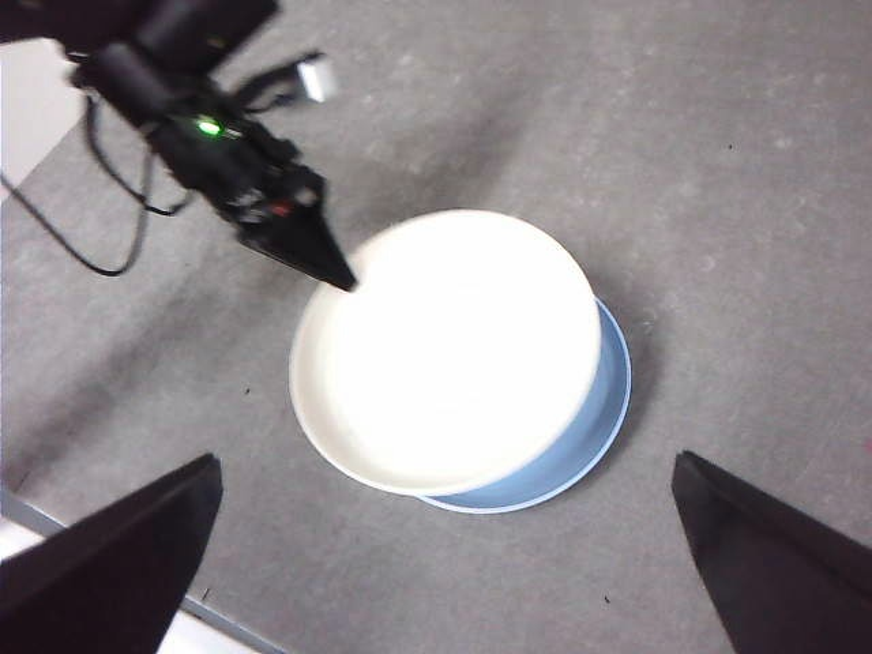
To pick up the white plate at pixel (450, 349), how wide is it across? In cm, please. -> 22.5 cm.
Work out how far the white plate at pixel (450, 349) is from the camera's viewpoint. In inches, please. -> 15.4 in.
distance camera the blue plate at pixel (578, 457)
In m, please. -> 0.403 m.
